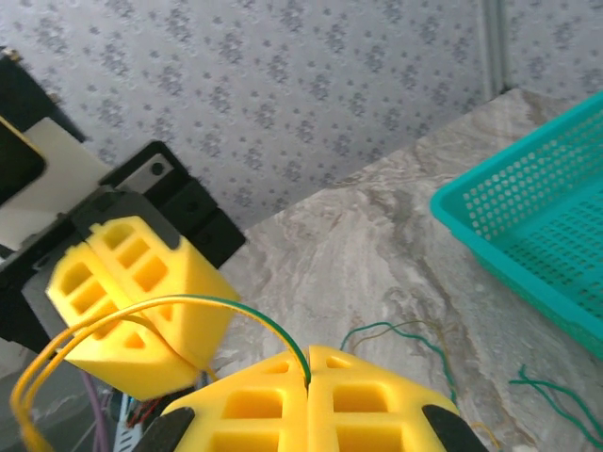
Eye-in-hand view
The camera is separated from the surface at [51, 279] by 12.6 cm.
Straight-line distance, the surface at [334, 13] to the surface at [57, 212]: 61.8 cm.
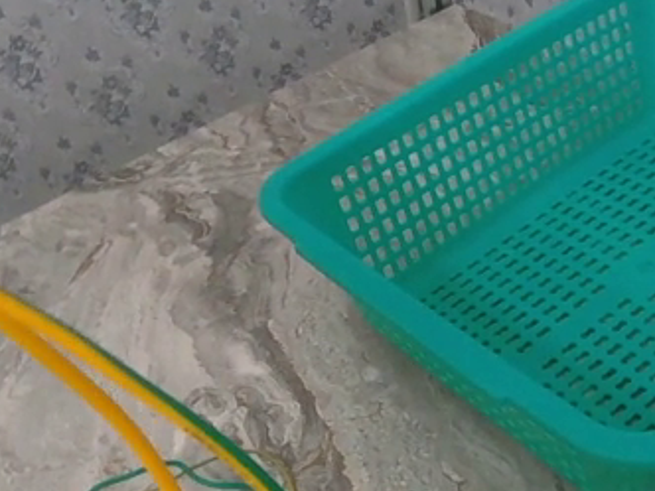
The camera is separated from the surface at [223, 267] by 54.7 cm.
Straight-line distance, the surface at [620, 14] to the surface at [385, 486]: 35.1 cm.
